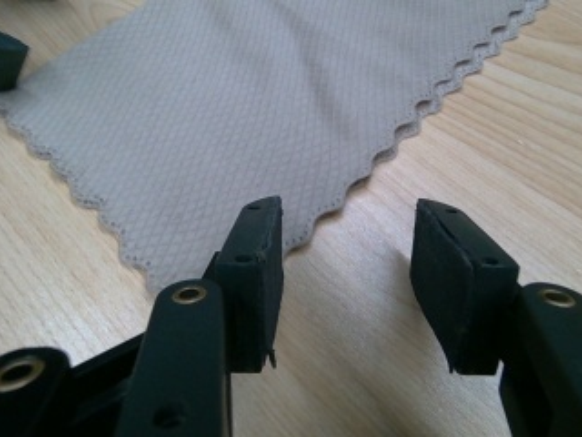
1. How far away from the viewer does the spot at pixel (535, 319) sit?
5.8 centimetres
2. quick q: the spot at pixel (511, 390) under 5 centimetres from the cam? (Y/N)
N
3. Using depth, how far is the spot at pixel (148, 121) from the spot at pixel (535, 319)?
13.0 centimetres
